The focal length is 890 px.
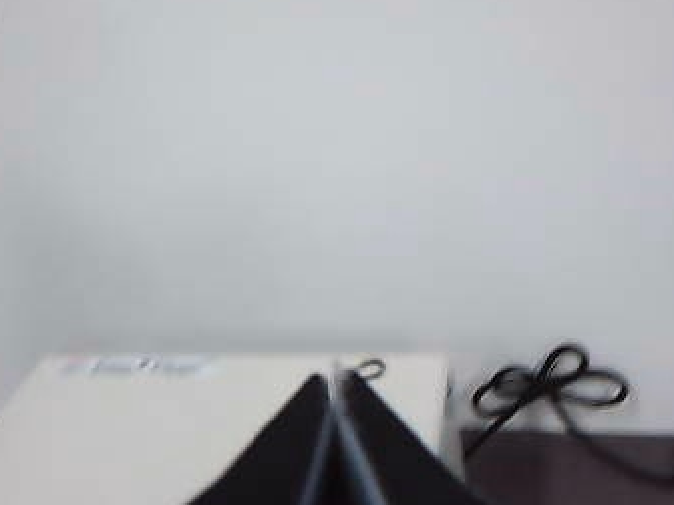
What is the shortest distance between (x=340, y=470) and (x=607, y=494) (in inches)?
31.51

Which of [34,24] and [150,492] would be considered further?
[34,24]

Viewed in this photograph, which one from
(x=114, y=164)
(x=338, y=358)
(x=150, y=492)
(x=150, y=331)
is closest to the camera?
(x=150, y=492)

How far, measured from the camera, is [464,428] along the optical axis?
931 millimetres

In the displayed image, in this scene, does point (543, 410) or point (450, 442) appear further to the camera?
point (543, 410)

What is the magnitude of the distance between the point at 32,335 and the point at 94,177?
0.224 meters

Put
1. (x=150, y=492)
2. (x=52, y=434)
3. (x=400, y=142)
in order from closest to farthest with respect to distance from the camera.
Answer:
(x=150, y=492)
(x=52, y=434)
(x=400, y=142)

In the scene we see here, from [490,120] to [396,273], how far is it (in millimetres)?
184

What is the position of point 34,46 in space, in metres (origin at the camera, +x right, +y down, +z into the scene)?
(-0.288, -0.196, 0.850)

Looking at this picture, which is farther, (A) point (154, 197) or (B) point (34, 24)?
(A) point (154, 197)

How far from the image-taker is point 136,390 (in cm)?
73.8

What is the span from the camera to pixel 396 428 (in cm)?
11.0

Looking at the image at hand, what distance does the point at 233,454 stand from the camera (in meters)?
0.649

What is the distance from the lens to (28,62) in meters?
0.860

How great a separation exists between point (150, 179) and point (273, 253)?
0.470ft

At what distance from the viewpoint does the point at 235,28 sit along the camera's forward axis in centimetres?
80.2

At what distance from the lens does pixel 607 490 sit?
2.792 feet

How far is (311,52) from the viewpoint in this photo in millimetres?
798

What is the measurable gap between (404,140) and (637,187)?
21.1 centimetres

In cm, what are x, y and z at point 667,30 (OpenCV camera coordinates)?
(26.9, -18.1, 72.8)

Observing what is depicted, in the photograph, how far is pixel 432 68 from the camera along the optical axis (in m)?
0.782

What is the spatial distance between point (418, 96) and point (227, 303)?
1.008ft

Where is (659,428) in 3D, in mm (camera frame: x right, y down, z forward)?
(324, 177, 910)
